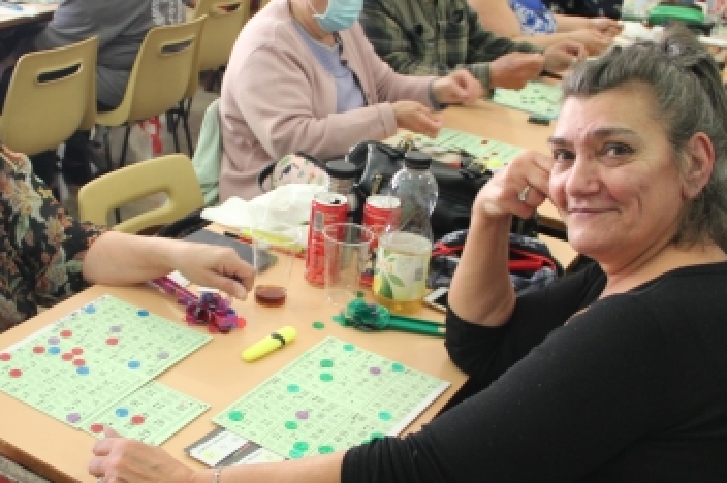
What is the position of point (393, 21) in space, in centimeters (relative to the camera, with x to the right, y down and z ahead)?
(10, -79, 327)

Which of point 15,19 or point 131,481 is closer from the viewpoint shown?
point 131,481

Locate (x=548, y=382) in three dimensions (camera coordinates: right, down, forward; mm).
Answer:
(228, 177, 1151)

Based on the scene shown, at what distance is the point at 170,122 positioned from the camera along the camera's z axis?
15.1 feet

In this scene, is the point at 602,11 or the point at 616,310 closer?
the point at 616,310

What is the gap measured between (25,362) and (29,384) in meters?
0.07

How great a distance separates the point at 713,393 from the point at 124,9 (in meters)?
3.23

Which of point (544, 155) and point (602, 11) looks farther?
point (602, 11)

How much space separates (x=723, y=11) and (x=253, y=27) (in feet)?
11.0

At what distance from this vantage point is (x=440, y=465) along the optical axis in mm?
1172

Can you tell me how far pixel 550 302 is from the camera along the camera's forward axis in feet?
5.27

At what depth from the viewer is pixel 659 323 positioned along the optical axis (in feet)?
3.77

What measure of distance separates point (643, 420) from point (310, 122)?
153cm

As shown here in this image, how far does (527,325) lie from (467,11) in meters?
2.30

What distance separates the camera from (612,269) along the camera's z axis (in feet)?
4.45

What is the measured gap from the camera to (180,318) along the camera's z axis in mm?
1658

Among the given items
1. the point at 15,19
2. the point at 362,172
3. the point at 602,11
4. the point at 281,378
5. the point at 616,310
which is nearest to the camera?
the point at 616,310

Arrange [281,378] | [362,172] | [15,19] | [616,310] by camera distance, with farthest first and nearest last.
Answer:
[15,19], [362,172], [281,378], [616,310]

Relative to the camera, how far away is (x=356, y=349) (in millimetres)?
1608

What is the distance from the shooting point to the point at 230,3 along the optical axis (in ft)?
14.3

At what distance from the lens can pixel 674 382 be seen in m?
1.14

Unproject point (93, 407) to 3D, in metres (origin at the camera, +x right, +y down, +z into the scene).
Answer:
(-0.42, 0.26, 1.37)

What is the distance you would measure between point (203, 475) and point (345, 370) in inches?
15.4
